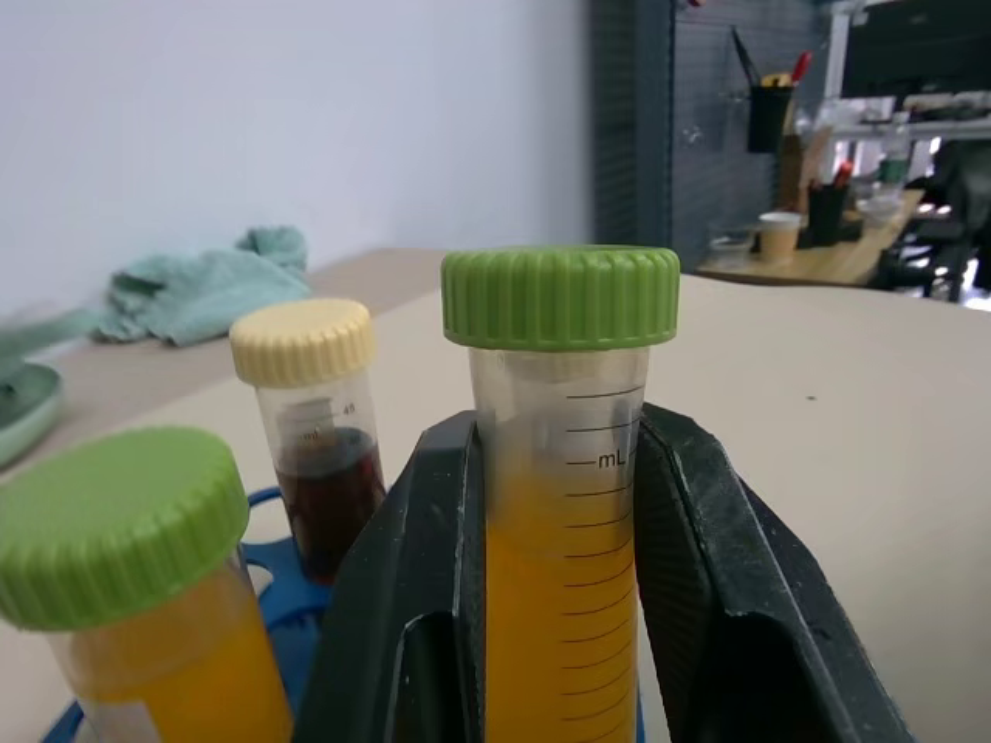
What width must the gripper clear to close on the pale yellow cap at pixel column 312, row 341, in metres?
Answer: around 0.033 metres
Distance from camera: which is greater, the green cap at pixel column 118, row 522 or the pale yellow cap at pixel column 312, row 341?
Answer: the pale yellow cap
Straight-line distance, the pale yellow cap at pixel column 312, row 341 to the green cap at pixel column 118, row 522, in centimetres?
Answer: around 6.6 centimetres
